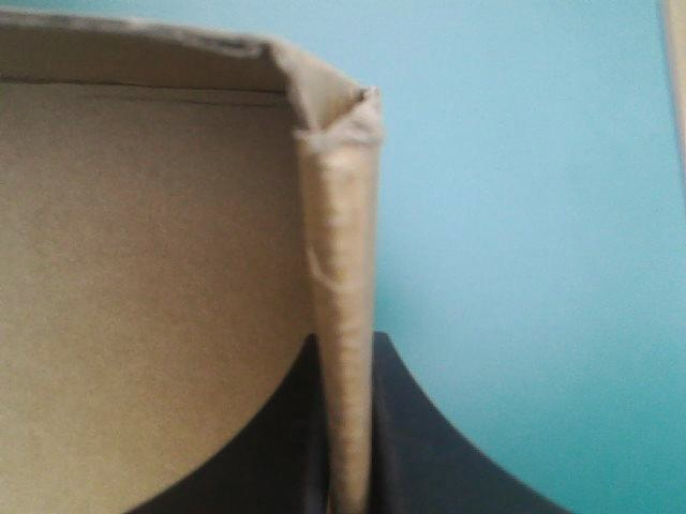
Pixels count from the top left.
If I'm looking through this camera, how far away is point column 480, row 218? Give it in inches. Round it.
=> 10
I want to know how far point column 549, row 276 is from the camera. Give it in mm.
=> 245
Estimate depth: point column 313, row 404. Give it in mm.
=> 87
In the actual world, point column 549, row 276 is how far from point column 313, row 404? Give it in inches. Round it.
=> 7
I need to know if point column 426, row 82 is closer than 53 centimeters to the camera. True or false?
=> True.
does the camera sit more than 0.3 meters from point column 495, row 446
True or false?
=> False.
